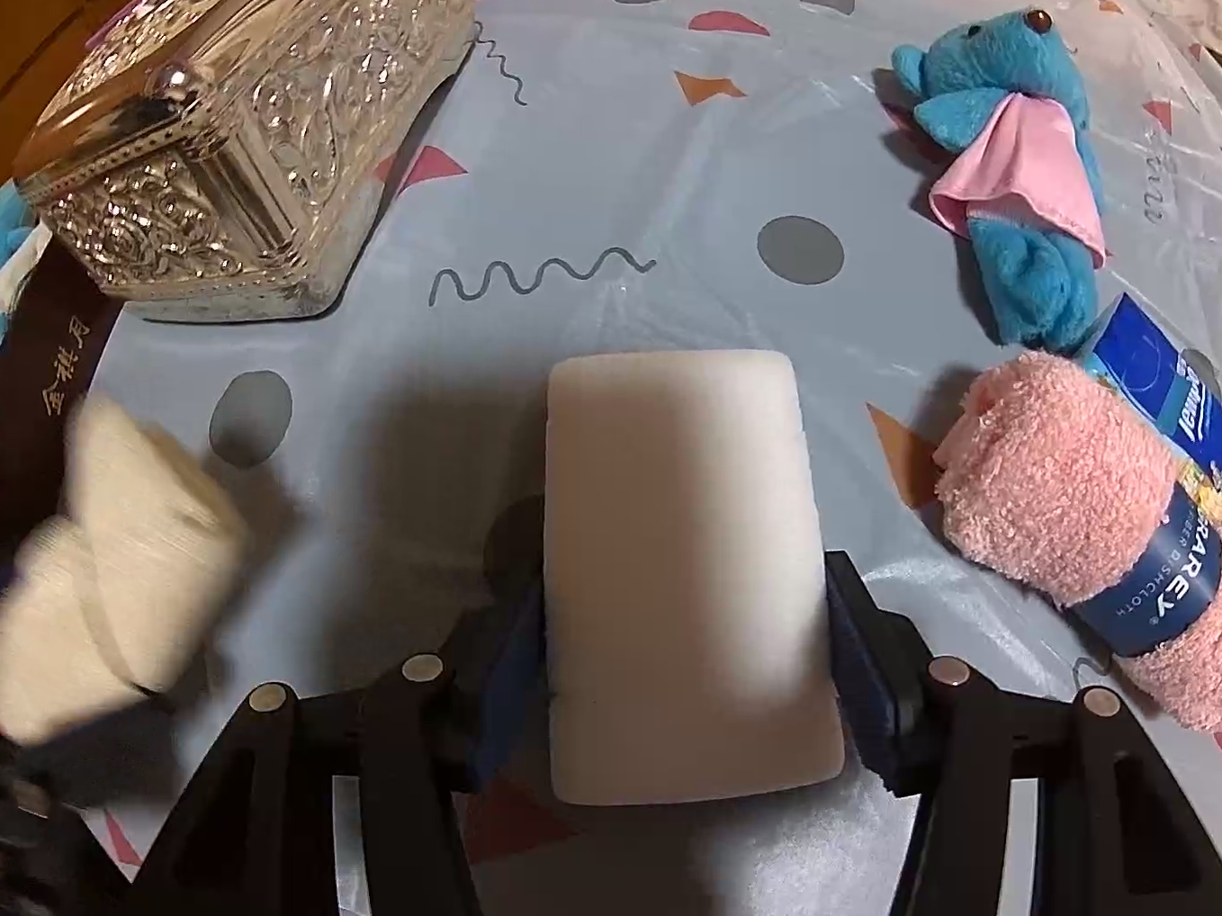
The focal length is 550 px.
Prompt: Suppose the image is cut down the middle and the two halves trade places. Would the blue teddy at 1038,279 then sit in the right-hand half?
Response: No.

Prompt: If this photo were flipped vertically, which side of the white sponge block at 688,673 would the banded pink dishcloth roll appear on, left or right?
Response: Right.

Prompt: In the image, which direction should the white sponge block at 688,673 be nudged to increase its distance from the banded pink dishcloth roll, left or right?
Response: Left.

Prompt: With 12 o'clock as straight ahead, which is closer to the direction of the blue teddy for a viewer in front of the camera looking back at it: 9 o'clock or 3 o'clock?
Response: 9 o'clock.

